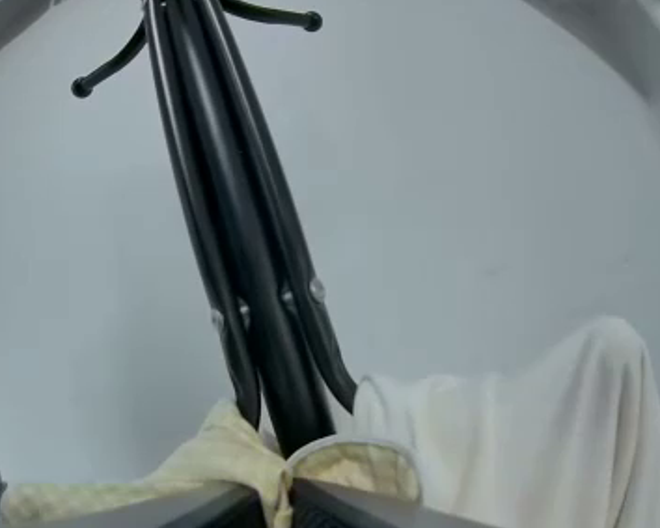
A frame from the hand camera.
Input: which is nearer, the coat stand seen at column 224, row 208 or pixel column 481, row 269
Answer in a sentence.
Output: I'd say the coat stand seen at column 224, row 208.
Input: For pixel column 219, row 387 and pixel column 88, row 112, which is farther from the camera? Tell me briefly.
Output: pixel column 88, row 112
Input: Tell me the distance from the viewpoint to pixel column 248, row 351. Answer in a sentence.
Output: The camera is 4.7 inches from pixel column 248, row 351.
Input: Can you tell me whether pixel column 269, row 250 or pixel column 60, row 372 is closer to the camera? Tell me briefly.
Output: Pixel column 269, row 250.
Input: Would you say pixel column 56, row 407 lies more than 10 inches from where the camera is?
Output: Yes.
